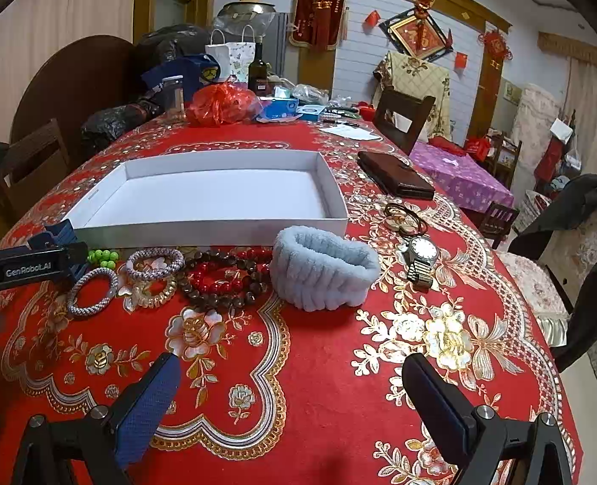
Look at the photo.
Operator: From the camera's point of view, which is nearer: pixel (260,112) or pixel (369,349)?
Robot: Pixel (369,349).
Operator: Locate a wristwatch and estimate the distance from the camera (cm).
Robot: (422,255), 24.7 centimeters
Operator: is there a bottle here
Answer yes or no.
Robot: Yes.
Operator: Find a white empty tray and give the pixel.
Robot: (217,230)
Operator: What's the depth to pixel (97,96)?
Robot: About 86.5 centimeters.
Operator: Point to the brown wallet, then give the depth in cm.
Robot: (396,176), 39.7 centimeters
